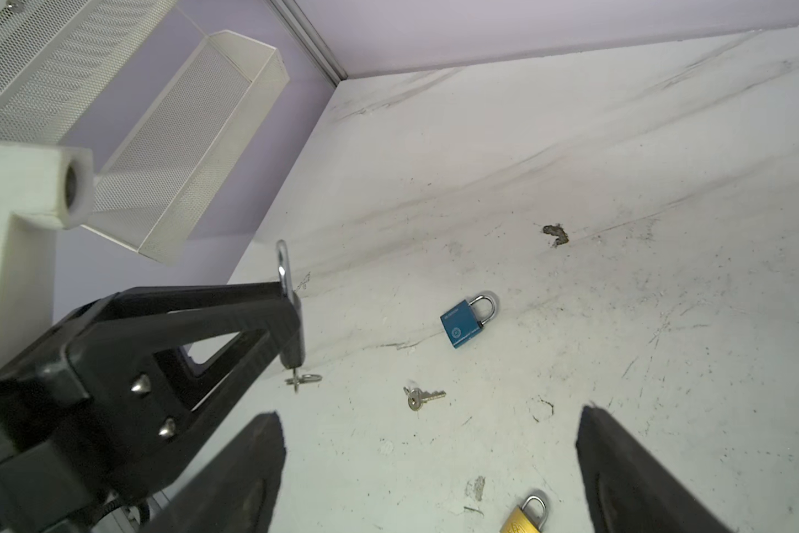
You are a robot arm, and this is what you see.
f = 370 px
(1) What is the two-direction offset between the gripper axis and the gold lock?
Solution: Right 7.9 cm, down 25.6 cm.
(2) Determine whether the blue padlock is within 23 cm of the end-effector fingertips.
Solution: No.
(3) gripper pushed 20 cm where it points... still short of the gold lock?
Solution: No.
(4) How much farther forward along the approach axis is the small key @ (415, 396) than the fingertips?
Solution: Approximately 21.3 cm.
(5) What's the left-right separation from the fingertips to the small key @ (415, 396)?
Solution: Left 0.7 cm.
